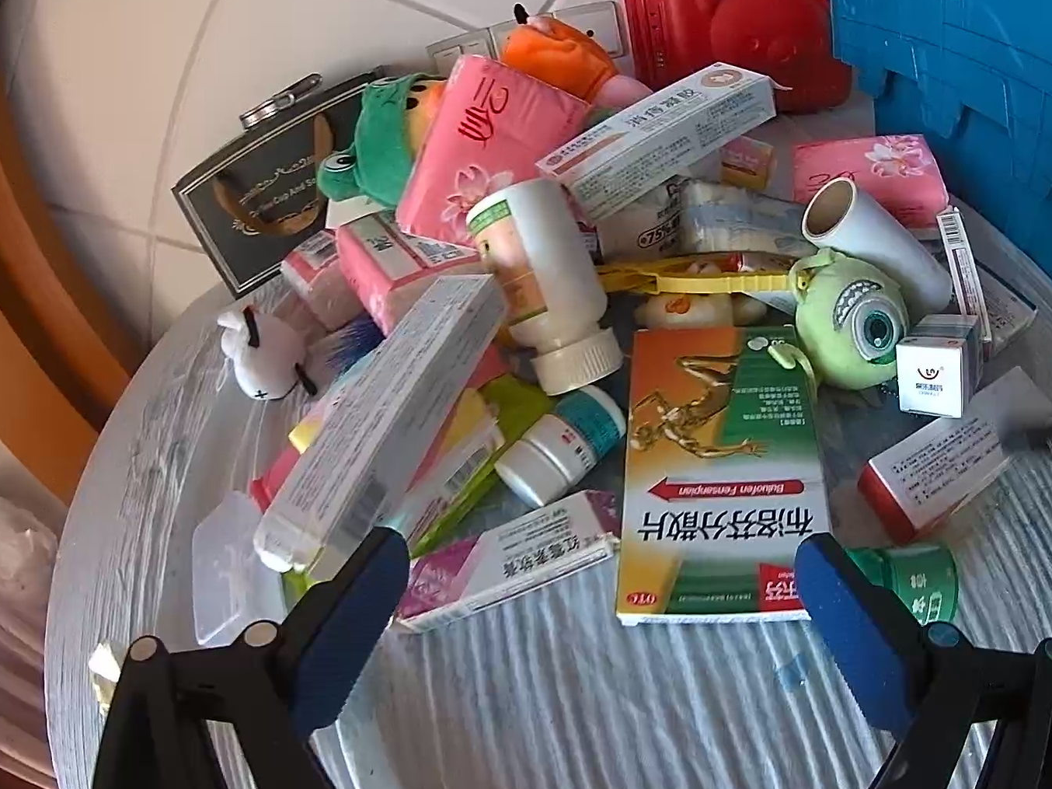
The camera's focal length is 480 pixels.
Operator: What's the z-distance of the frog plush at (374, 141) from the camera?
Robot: 272 mm.
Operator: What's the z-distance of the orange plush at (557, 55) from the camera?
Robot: 338 mm.
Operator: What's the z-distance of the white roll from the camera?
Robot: 213 mm.
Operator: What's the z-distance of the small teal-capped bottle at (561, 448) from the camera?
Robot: 209 mm.
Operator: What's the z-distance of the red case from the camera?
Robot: 395 mm.
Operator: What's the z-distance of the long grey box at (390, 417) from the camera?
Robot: 158 mm.
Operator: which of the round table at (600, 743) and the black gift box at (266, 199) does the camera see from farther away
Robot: The black gift box.
